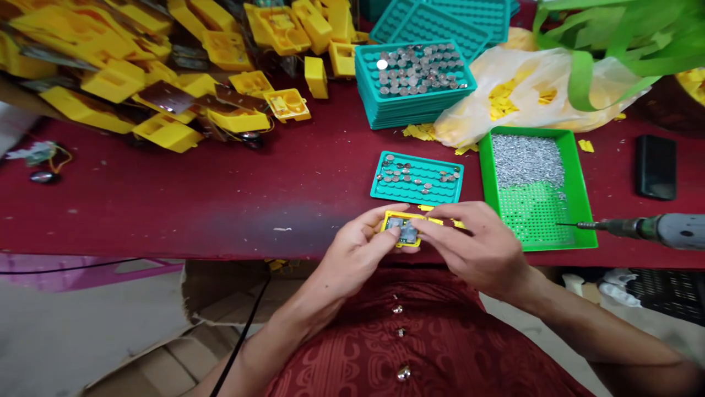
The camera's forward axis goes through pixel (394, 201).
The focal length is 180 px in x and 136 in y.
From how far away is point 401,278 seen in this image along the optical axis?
29.1cm

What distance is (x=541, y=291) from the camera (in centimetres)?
15.6

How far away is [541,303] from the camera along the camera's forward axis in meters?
0.154

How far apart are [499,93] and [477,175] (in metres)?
0.201

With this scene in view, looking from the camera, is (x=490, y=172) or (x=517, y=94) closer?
(x=490, y=172)

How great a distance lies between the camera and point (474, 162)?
292mm

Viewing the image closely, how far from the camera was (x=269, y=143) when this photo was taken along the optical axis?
9.99 inches

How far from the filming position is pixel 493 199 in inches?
9.83

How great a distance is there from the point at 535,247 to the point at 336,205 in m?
0.305

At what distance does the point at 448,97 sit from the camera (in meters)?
0.226

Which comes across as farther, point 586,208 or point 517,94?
point 517,94

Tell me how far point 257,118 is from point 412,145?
0.209 m

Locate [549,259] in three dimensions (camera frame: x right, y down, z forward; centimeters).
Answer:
(24.6, 12.3, 28.1)

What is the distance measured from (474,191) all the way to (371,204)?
0.165 metres

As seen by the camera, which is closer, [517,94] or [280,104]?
[280,104]

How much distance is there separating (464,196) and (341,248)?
0.203m

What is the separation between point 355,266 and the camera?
147 mm

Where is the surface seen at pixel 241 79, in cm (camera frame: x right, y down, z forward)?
(-20.8, -21.9, 24.3)

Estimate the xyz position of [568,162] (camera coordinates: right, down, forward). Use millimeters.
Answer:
(282, -80, 286)

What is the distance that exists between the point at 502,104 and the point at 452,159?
6.67 inches

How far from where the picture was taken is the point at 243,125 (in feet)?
0.689
